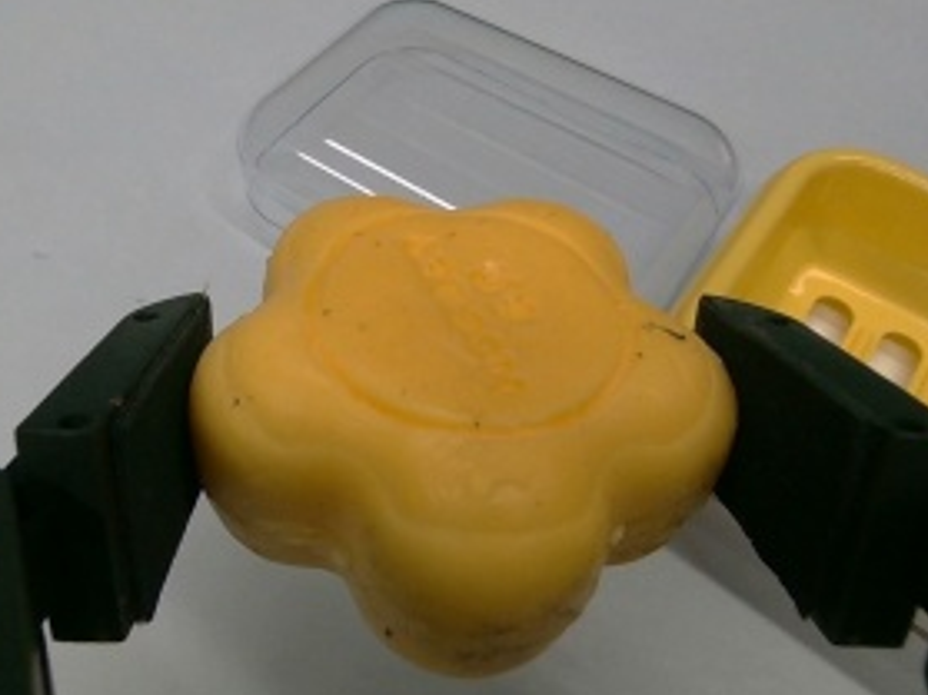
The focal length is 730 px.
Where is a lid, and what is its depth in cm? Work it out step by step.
Location: (483, 118)
Endpoints: (255, 107), (735, 180)
Size in the image = √((735 - 255)² + (180 - 107)²) = 486 px
True size ≈ 15.6 cm
Distance = focal length × true size / size in the image = 730 × 15.6 / 486 = 23.4 cm
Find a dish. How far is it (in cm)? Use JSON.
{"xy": [916, 317], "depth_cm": 18.4}
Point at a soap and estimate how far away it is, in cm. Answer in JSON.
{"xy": [460, 417], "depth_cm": 6.9}
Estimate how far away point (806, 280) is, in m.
0.191
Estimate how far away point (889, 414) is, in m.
0.068
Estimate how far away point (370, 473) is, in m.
0.069
